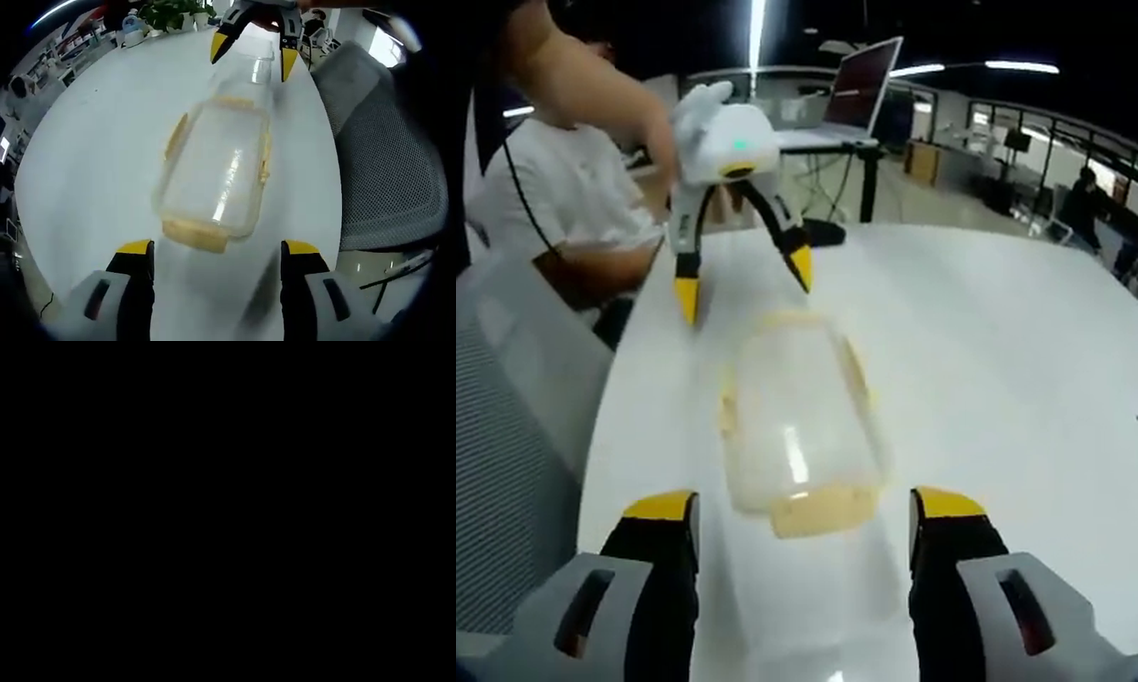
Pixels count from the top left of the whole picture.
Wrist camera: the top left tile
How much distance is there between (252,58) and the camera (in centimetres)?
31.1

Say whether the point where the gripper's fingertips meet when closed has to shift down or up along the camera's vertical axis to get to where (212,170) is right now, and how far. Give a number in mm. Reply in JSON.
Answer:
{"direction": "up", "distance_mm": 52}

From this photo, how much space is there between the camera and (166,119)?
0.20 meters

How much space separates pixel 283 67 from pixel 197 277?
10.04 inches

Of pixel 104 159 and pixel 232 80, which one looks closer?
pixel 104 159

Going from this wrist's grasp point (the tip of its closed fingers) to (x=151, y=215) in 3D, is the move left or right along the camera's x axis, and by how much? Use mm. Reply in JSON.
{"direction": "left", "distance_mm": 75}

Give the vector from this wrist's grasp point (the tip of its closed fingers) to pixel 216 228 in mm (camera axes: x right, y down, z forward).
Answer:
(-4, 4, 14)

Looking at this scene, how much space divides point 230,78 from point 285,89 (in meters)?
0.11

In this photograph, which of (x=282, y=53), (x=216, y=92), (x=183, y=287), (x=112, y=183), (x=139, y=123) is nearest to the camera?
(x=183, y=287)

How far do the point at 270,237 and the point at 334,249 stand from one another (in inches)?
3.46

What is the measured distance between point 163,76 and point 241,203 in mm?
306

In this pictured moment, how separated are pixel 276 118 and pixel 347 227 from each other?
7.24 inches

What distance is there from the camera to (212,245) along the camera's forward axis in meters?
0.13

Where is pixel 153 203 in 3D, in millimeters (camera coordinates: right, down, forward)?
(-76, 35, 149)

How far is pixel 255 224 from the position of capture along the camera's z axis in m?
0.14

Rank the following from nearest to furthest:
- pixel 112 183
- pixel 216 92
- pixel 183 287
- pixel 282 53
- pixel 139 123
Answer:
pixel 183 287
pixel 282 53
pixel 112 183
pixel 139 123
pixel 216 92

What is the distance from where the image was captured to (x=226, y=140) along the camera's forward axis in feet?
0.60

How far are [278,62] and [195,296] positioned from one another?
499mm

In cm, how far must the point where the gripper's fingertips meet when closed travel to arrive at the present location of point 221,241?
1.8

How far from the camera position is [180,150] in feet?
0.58

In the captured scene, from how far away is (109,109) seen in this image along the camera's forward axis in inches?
8.91

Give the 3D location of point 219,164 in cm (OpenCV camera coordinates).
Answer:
(-0.5, -0.7, 16.9)

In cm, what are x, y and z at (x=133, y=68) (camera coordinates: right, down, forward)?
(-27.4, -31.3, 31.4)

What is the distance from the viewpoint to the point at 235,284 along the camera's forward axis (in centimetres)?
11.4

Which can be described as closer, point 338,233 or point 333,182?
point 338,233

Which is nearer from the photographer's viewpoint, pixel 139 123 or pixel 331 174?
pixel 331 174

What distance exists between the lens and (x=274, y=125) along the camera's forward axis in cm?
19.7
